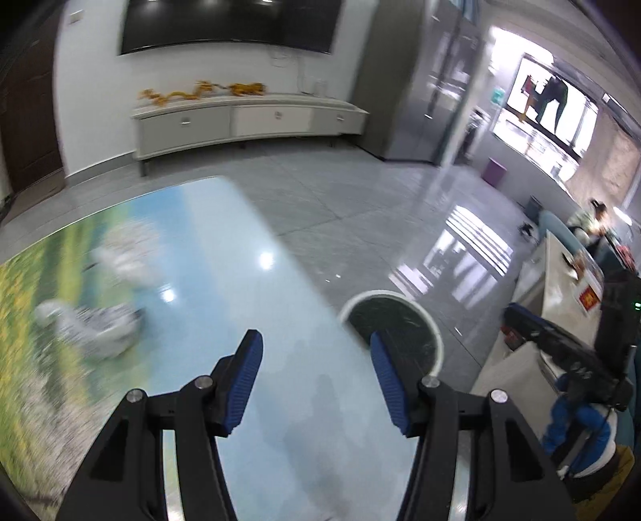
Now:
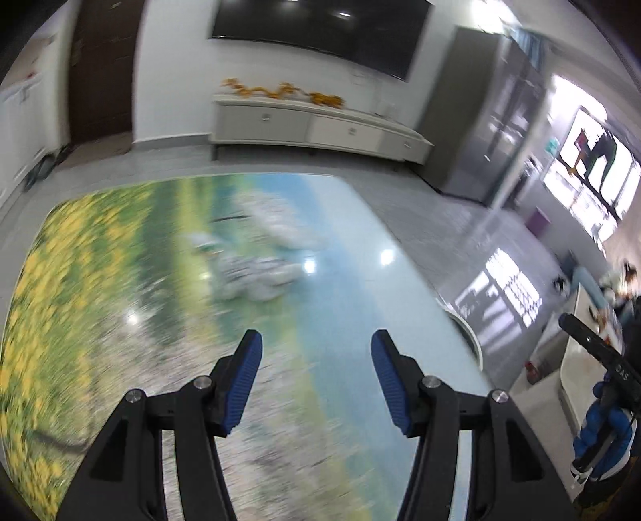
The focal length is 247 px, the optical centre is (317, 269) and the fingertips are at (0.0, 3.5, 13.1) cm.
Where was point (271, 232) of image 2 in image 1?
[121, 275]
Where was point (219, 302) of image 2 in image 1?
[84, 362]
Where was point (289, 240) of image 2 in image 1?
[142, 277]
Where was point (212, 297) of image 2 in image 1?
[79, 358]
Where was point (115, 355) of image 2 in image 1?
[32, 421]
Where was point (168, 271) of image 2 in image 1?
[52, 336]
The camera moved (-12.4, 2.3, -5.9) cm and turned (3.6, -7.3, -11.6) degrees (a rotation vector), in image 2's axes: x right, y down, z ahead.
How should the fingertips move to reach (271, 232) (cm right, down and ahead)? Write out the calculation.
Same point in image 1: (121, 275)
Lens distortion: too large to triangulate
Depth by eye ≈ 28.3 cm
Right of the camera = (x - centre x) · depth / focal length = (271 - 317) · 28.3 / 247 = -5.3 cm
Down from the camera = (y - centre y) · depth / focal length = (232 - 269) · 28.3 / 247 = -4.2 cm
Offset = (right, down, depth) - fingertips = (-5.3, -4.2, 28.3) - (0.0, 3.5, 13.1) = (-5.3, -7.7, 15.2) cm
Between the fingers? no
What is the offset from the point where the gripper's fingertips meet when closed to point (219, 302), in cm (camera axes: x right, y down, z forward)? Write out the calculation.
Same point in image 1: (84, 362)
Lens distortion: too large to triangulate
Depth by eye ≈ 22.6 cm
Right of the camera ≈ -9.6 cm
Down from the camera ≈ 3.2 cm
Offset = (right, down, depth) - fingertips = (-9.6, 3.2, 22.6) - (0.0, 3.5, 13.1) = (-9.6, -0.3, 9.5) cm
Between the fingers? no
